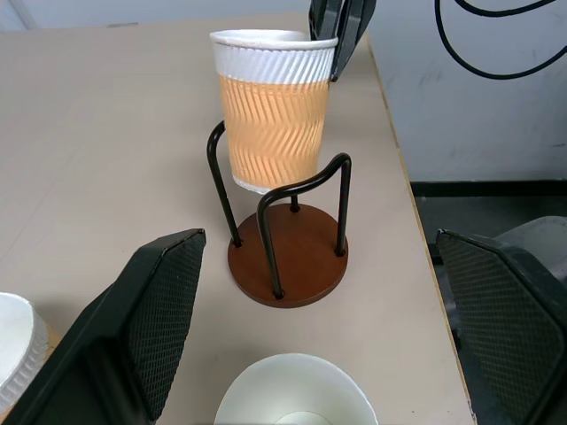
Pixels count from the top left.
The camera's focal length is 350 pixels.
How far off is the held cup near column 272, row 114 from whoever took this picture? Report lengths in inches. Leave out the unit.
7.9
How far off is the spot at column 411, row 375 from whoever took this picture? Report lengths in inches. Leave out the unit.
9.4
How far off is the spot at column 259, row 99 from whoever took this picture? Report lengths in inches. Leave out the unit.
7.7
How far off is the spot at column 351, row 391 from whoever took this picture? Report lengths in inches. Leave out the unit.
6.4
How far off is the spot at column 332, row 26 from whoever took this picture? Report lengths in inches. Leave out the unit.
8.6
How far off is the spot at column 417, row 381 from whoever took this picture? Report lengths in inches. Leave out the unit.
9.3
